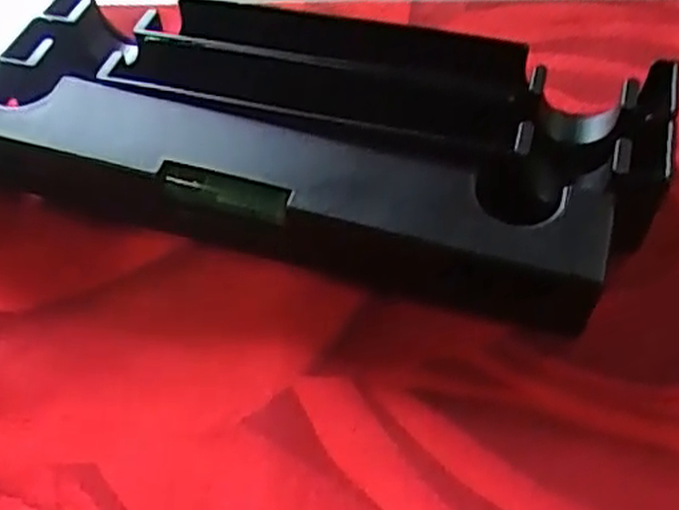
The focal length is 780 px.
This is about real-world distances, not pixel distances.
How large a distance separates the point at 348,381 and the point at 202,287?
50mm

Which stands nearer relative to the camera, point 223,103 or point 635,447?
point 635,447

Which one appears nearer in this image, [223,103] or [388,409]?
[388,409]

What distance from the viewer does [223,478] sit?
181 mm

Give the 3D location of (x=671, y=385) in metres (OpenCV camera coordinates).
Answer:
(0.081, 0.032, 0.196)

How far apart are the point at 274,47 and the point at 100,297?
0.290 ft

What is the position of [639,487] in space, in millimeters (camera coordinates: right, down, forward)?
(67, 52, 180)

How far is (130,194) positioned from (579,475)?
5.40 inches

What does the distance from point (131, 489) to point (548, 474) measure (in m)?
0.097

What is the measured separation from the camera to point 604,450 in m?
0.187

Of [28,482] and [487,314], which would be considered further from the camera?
[487,314]

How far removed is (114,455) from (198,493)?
0.93 inches

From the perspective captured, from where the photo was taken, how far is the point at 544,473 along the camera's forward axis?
0.599 ft

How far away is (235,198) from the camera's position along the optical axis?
0.693 ft

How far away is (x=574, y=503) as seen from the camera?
0.178 m

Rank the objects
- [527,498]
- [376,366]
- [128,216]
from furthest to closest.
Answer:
[128,216] > [376,366] > [527,498]

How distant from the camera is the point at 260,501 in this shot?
177 mm

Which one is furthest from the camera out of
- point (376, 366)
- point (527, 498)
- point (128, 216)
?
point (128, 216)

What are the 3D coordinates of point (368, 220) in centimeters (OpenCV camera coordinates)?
(0.7, -0.9, 19.7)

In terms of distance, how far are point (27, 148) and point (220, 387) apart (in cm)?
8.7

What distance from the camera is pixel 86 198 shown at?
0.222 metres

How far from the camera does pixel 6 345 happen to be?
0.668ft

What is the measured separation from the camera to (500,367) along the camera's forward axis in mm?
198
